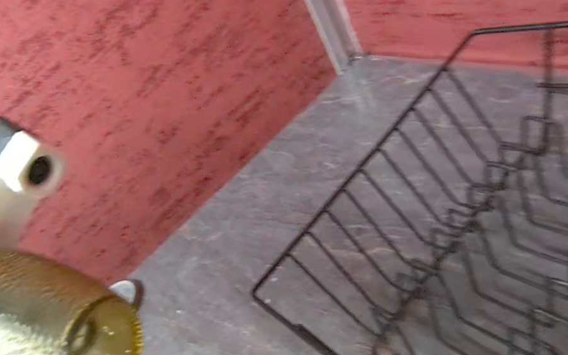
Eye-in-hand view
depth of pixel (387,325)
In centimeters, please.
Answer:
43.2 centimeters
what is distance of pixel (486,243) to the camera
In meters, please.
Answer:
0.452 meters
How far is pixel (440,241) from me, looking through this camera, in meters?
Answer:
0.476 meters
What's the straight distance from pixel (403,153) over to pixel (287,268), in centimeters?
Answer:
20.0 centimeters
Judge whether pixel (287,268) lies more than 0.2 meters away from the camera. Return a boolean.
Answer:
true
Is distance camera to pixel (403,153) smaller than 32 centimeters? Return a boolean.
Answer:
false
